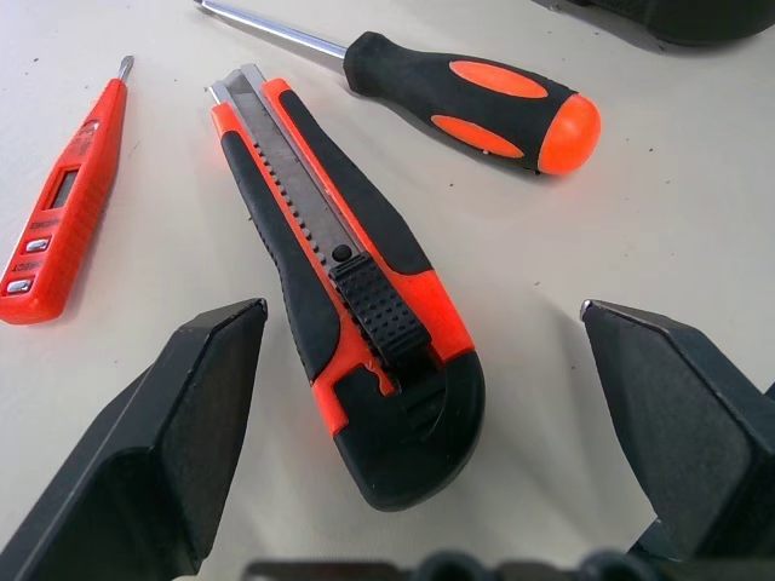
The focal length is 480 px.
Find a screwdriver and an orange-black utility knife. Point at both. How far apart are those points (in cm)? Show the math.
Screwdriver: at (36, 283), depth ≈ 12.0 cm
Orange-black utility knife: at (380, 335), depth ≈ 9.6 cm
Difference in the image plane ≈ 8.9 cm
Depth difference = 12.0 − 9.6 = 2.4 cm
Straight-line distance = √(difference in the image plane² + depth difference²) = √(8.9² + 2.4²) = 9.2 cm
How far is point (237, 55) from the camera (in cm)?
18.0
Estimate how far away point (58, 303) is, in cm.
12.4
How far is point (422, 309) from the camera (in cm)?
10.0
